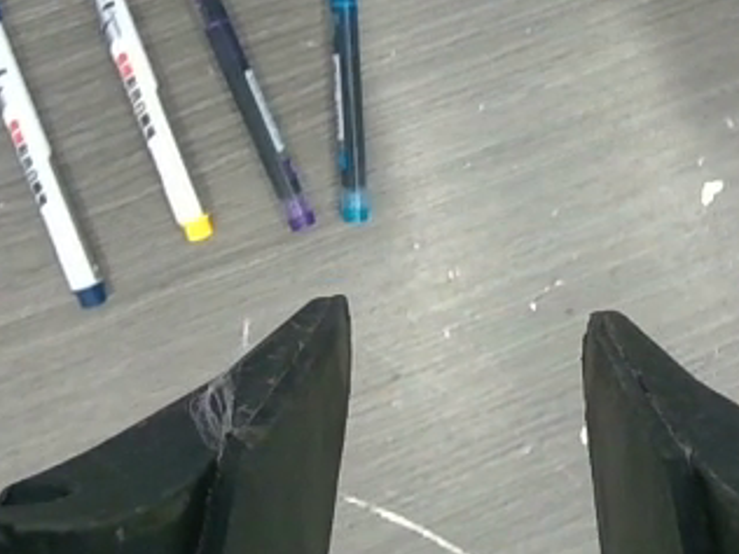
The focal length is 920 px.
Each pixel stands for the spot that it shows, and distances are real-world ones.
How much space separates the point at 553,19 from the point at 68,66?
17.0cm

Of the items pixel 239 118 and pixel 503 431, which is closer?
pixel 239 118

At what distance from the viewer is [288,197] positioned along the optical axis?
1.067 ft

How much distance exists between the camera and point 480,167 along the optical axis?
33.6 cm

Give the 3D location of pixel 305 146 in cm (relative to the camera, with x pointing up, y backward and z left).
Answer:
(4.7, -32.9, 2.2)

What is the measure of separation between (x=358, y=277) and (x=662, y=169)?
12.3 centimetres

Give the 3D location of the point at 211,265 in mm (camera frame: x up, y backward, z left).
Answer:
(5, -336, 55)

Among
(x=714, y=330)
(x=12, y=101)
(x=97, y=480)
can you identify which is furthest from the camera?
(x=714, y=330)

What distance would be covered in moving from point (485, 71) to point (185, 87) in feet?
0.35

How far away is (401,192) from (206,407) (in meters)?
0.24

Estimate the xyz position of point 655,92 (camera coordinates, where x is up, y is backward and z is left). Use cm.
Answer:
(7.0, -33.5, -10.8)

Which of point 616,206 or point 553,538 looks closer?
point 616,206

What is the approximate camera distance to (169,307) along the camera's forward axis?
1.108ft

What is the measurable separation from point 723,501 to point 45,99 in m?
0.29

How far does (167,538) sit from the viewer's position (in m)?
0.07

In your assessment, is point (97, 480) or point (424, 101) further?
point (424, 101)

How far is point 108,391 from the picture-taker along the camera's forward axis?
343 mm

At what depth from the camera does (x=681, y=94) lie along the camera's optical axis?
335 mm

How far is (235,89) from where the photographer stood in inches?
12.44

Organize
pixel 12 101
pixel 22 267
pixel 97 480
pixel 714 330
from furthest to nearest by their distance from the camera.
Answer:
pixel 714 330
pixel 22 267
pixel 12 101
pixel 97 480

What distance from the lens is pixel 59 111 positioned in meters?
0.32

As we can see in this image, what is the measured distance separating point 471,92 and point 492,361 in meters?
0.10

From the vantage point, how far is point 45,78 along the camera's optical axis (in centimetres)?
31.8
